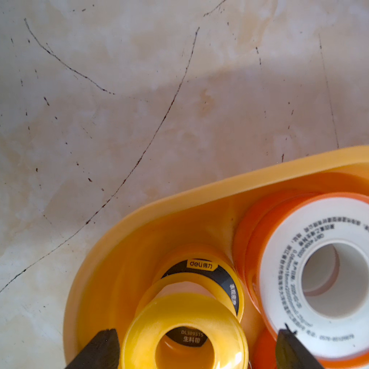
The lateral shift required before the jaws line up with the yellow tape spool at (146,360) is 19 millimetres left.
